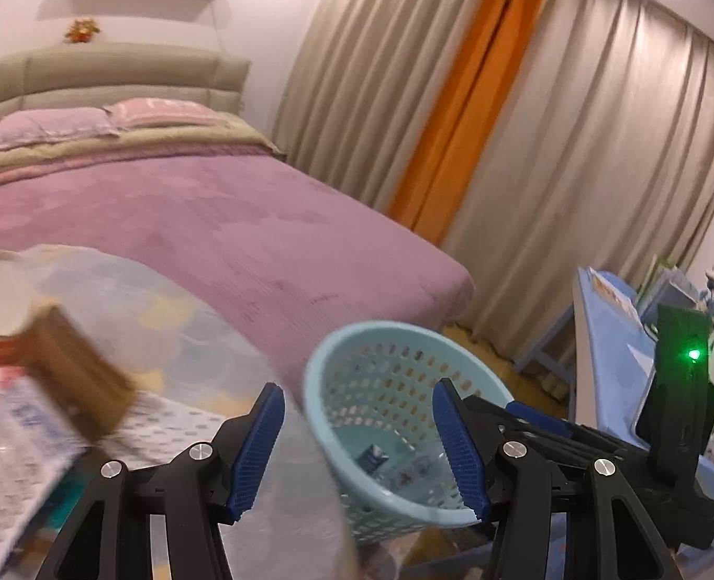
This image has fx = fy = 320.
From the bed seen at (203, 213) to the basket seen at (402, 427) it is 81.2 cm.
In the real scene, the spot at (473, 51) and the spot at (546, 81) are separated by 45.0 cm, point to point.
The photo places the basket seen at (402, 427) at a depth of 47.6 cm.
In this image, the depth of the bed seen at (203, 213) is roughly 88.2 cm.
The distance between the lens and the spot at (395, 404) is 46.8 cm.
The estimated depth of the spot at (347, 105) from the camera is 197.0 cm.
